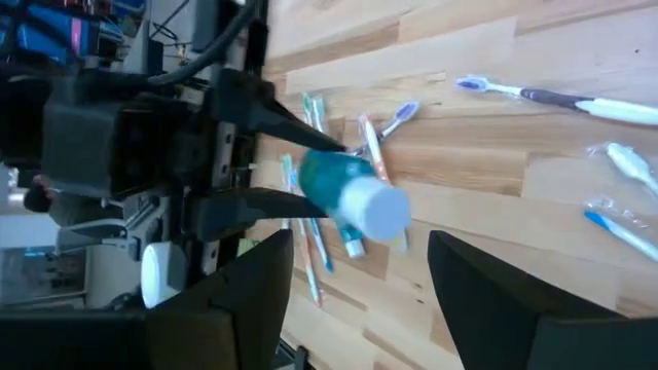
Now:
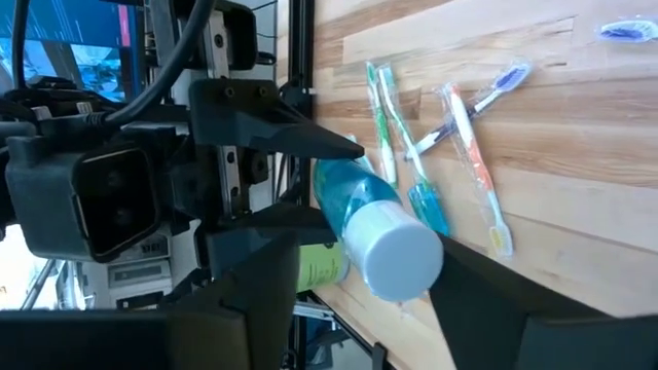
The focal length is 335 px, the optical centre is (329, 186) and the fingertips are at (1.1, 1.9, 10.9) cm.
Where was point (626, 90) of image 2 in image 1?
[475, 124]
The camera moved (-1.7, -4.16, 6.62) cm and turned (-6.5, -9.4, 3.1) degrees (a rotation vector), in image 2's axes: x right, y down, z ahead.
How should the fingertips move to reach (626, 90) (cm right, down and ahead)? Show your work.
Match in image 1: (475, 124)
Lens distortion: small
Without the rotation = (475, 124) rotated by (6.5, 9.4, -3.1) degrees = (547, 65)
Parallax in x = 547 - 626 = -79 px
Pixels from centre = 547 - 329 = 218 px
Depth = (focal length * move right - pixels from centre * move ahead) / parallax = (335 * (-1.7) - 218 * 6.62) / (-79) = (-569.5 - 1443.16) / (-79) = -2012.66 / (-79) = 25.5 cm
Right of the camera ~ 22.9 cm
Down from the camera ~ -7.3 cm
From the fingertips = (right, down, depth) - fingertips = (22.9, -7.3, 25.5) - (1.1, 1.9, 10.9) = (21.8, -9.2, 14.6) cm
If I closed now, would that point be between the fingertips? no
